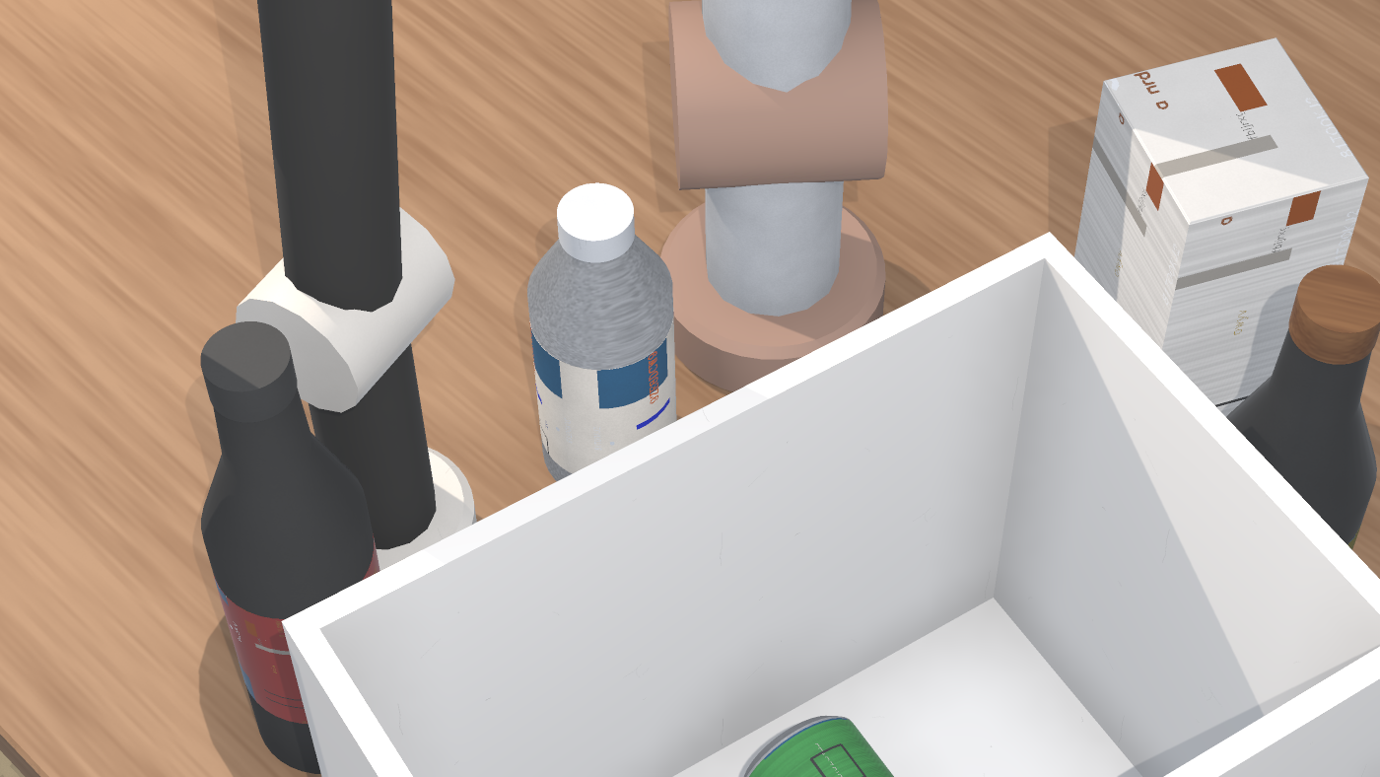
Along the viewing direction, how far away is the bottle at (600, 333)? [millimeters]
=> I'd estimate 1005 mm.
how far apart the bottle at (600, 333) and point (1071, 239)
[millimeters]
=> About 279 mm, straight-line.
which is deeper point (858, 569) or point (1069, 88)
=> Point (1069, 88) is more distant.
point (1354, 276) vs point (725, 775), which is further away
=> That would be point (725, 775).
